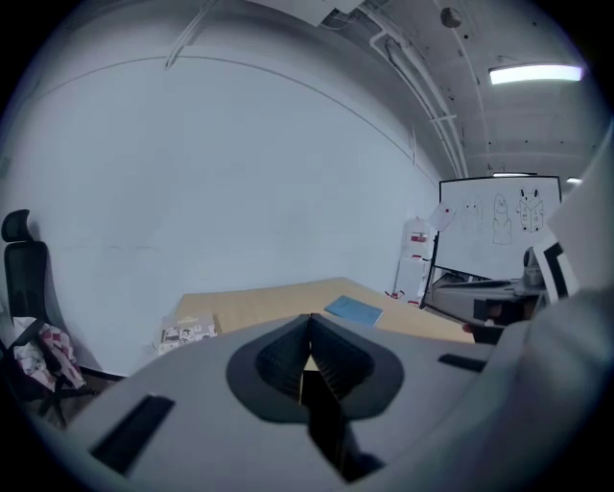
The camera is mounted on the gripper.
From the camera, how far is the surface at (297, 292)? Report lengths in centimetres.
72.6 centimetres
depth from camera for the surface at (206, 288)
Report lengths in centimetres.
60.6 centimetres
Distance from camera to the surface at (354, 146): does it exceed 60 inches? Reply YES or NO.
NO
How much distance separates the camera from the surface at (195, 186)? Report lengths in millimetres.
528 millimetres
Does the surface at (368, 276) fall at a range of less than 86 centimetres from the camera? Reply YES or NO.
NO
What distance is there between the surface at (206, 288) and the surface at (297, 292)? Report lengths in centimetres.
45.6 centimetres
